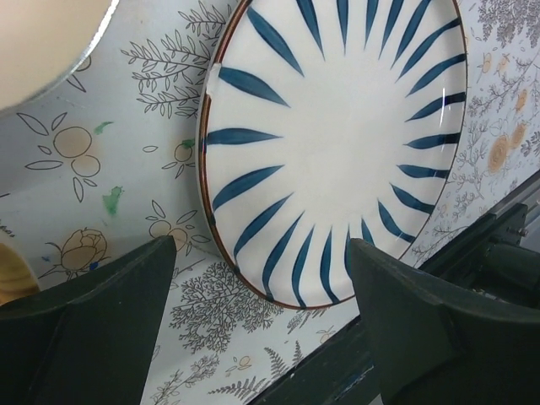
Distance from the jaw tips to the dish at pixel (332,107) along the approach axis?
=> 74 millimetres
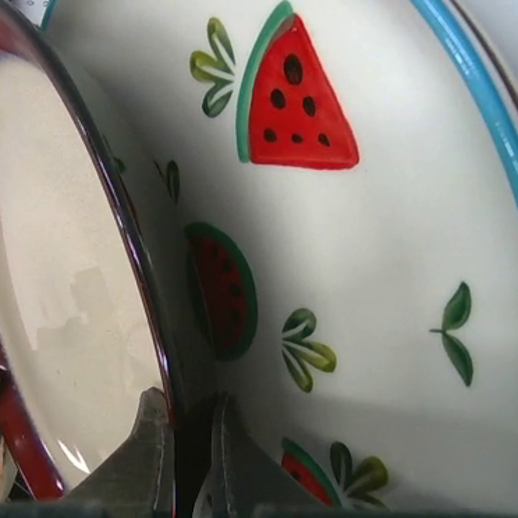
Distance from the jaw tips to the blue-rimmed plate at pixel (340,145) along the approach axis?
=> 18 millimetres
